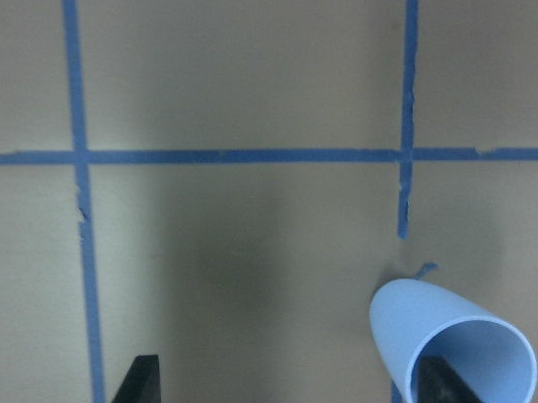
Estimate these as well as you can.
Taken left-right from the claw, the cup near column 420, row 319 is located 90 millimeters to the right.
Ignoring sideways offset, the cup near column 420, row 319 is ahead of the fingertips along the approach axis by 117 millimeters.
